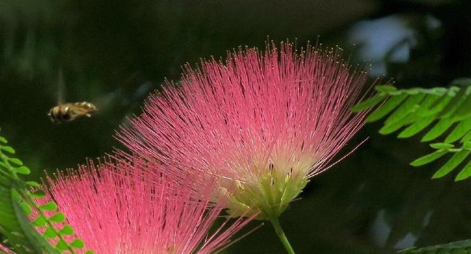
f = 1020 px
<question>Not the length, the width: how wide is the pink silk tree flower seen at (254, 123), in cm?</question>
<answer>5.2 cm</answer>
<question>What is the distance between the camera and the pink silk tree flower seen at (254, 123), in cm?</question>
<answer>22.3 cm</answer>
